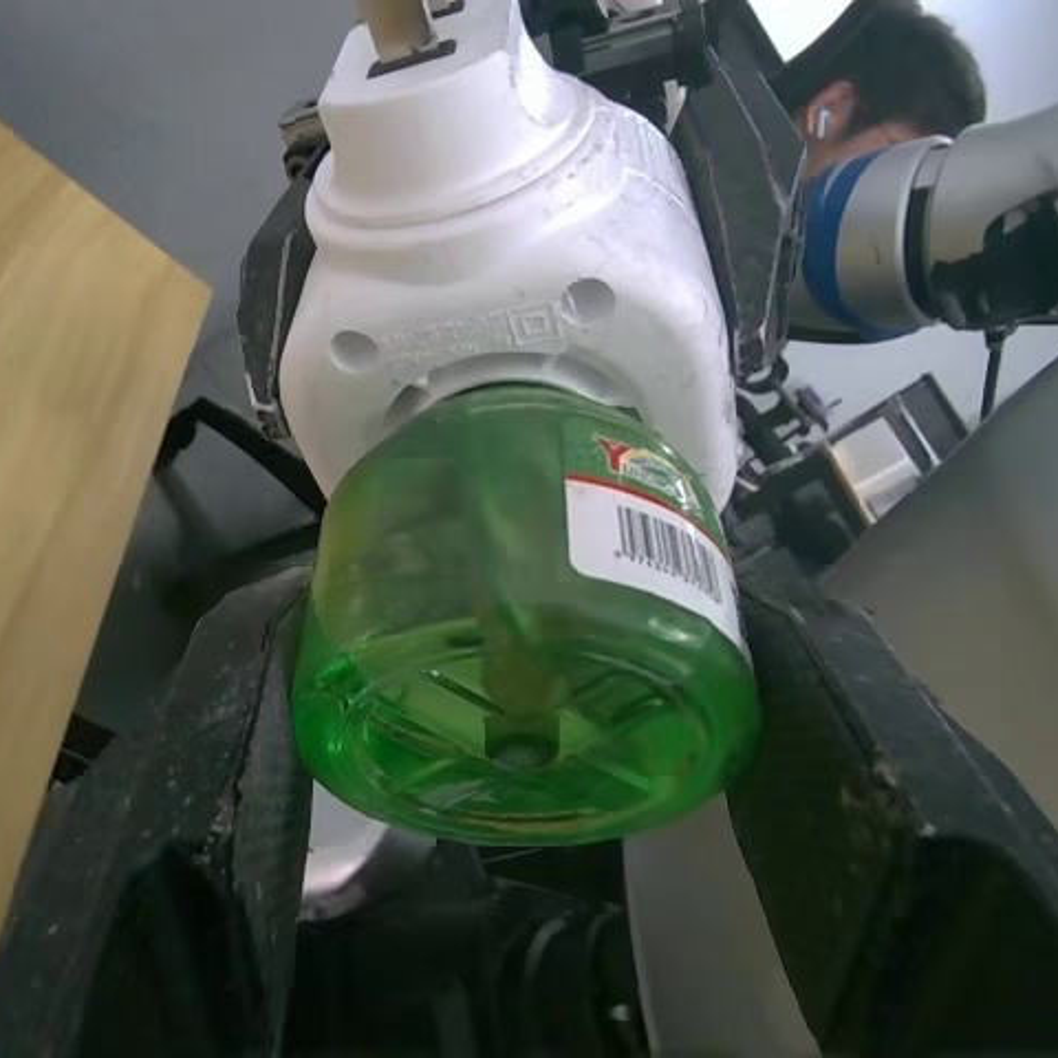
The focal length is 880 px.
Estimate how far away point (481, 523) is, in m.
0.072
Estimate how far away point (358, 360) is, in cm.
9.7
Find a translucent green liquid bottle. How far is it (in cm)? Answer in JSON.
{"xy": [521, 673], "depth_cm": 7.0}
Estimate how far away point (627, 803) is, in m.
0.082
